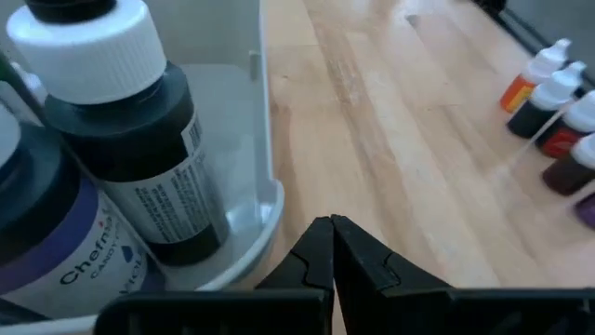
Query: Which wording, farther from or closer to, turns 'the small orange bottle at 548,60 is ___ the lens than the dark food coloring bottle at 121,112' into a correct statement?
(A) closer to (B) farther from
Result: B
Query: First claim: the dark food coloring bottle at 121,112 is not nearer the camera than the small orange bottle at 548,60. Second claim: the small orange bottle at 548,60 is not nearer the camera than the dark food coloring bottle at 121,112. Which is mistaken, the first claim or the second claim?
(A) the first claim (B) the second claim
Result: A
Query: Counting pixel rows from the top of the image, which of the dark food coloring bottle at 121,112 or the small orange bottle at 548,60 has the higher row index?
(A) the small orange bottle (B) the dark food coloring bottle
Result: B
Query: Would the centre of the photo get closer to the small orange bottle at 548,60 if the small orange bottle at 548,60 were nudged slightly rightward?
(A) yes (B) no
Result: B
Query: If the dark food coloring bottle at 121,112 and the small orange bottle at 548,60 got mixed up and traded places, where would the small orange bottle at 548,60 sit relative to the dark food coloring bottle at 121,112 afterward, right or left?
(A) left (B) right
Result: A
